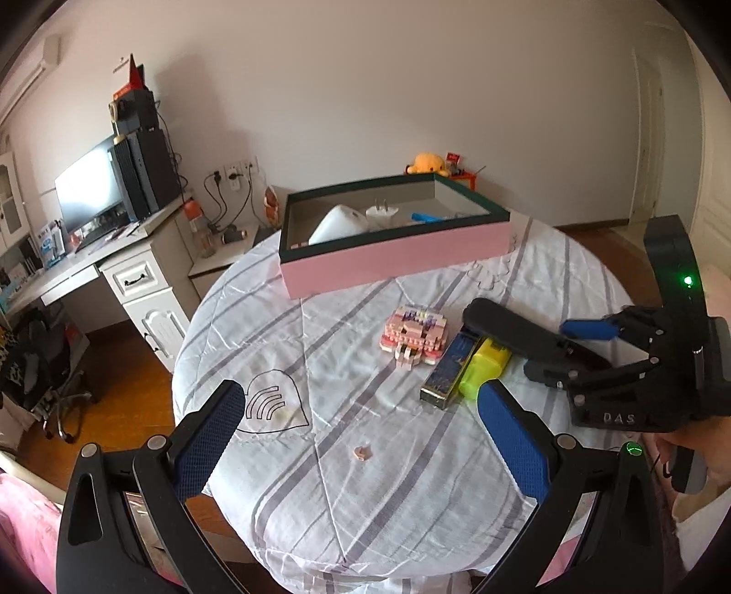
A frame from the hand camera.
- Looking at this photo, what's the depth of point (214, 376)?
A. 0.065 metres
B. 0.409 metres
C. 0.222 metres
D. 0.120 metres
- C. 0.222 metres
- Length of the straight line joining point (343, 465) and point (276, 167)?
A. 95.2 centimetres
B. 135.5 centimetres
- B. 135.5 centimetres
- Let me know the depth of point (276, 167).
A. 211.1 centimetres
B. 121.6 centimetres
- B. 121.6 centimetres
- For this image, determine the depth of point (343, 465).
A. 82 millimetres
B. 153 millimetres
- B. 153 millimetres
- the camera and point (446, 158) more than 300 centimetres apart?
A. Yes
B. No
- B. No
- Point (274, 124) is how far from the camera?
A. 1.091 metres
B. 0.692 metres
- A. 1.091 metres
